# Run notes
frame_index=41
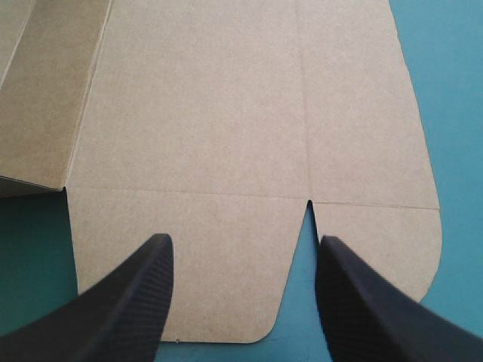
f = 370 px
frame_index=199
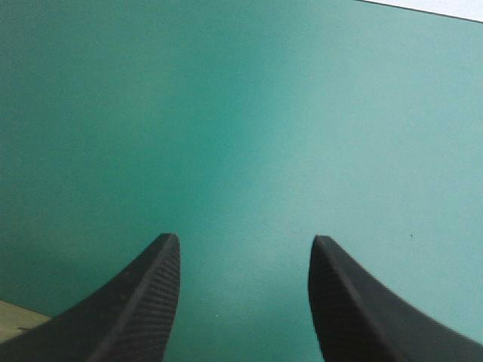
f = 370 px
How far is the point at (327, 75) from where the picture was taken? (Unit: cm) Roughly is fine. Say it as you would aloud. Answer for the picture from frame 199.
thirty-five centimetres
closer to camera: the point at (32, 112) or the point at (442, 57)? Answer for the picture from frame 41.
the point at (32, 112)
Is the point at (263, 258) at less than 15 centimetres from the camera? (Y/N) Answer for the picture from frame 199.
N
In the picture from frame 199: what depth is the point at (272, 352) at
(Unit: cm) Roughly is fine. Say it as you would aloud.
twenty-eight centimetres
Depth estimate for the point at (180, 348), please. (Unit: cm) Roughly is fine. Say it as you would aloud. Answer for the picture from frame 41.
twenty-four centimetres
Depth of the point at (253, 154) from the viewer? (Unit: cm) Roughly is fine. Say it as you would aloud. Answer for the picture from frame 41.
thirty centimetres
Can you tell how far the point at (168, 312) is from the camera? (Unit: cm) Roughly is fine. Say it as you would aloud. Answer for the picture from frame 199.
eleven centimetres
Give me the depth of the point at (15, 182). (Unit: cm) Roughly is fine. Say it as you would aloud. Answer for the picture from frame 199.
thirty-six centimetres
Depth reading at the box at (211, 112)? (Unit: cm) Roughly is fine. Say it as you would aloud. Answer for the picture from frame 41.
thirty-two centimetres
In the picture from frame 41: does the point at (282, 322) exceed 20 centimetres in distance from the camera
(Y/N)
Y
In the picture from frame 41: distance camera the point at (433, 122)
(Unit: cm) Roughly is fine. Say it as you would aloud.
thirty-three centimetres
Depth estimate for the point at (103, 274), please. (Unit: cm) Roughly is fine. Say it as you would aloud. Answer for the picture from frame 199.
thirty-two centimetres
